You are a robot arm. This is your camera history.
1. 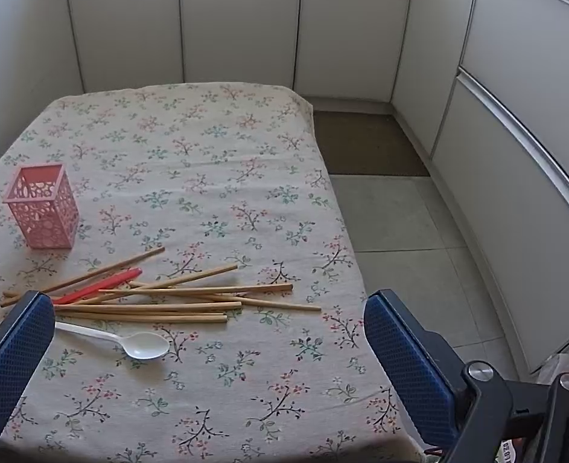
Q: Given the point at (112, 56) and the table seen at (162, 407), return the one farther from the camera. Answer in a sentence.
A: Between the point at (112, 56) and the table seen at (162, 407), the one lying at greater depth is the point at (112, 56).
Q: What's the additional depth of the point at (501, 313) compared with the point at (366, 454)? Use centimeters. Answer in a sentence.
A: Depth-wise, the point at (501, 313) exceeds the point at (366, 454) by 45.5 cm.
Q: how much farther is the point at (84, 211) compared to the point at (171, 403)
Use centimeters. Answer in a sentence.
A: The point at (84, 211) is farther from the camera than the point at (171, 403) by 16.2 cm.
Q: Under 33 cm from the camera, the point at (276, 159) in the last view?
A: no
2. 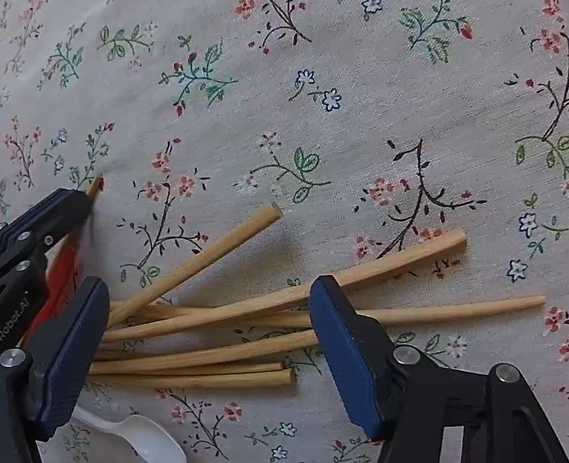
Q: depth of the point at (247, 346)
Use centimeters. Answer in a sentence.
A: The depth of the point at (247, 346) is 16.5 cm.
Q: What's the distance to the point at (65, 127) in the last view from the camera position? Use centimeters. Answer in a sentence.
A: The depth of the point at (65, 127) in the last view is 19.8 cm.
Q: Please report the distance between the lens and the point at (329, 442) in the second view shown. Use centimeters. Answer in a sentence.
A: From where the picture was taken, the point at (329, 442) in the second view shown is about 16.4 cm away.
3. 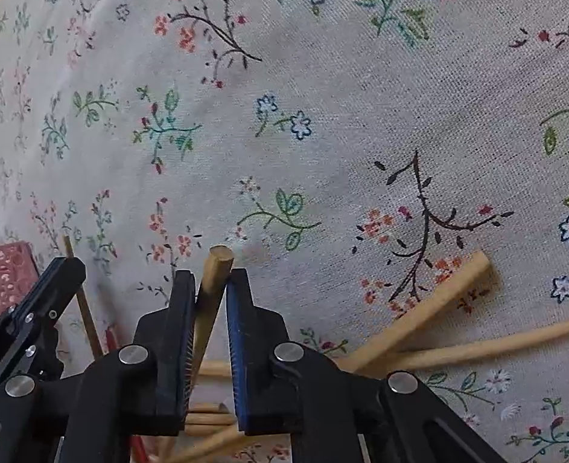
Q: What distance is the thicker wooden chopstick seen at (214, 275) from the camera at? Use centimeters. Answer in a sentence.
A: The range from the camera to the thicker wooden chopstick seen at (214, 275) is 11.2 cm.
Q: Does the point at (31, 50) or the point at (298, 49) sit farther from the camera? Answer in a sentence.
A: In terms of distance to the camera, between the point at (31, 50) and the point at (298, 49) the larger belongs to the point at (31, 50).
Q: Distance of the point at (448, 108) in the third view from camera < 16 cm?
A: yes
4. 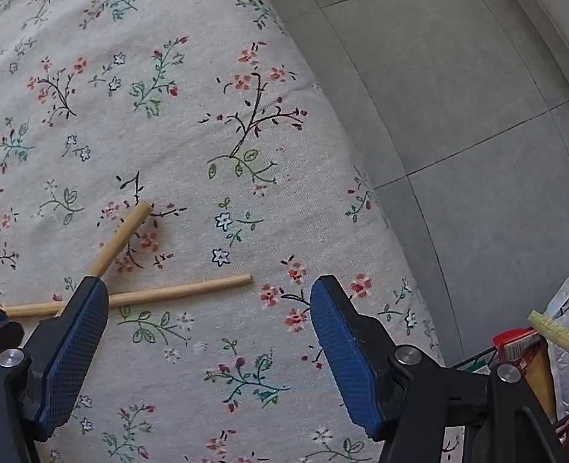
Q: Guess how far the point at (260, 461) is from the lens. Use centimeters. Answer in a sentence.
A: The distance between the camera and the point at (260, 461) comes out to 18.0 cm.
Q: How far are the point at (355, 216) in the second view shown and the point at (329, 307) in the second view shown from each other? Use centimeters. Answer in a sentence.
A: From the point at (355, 216) in the second view shown to the point at (329, 307) in the second view shown it is 5.6 cm.
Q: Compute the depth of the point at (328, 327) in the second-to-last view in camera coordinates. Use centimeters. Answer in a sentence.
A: The distance between the camera and the point at (328, 327) in the second-to-last view comes out to 14.0 cm.
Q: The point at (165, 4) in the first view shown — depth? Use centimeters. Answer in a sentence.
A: The range from the camera to the point at (165, 4) in the first view shown is 101.6 cm.
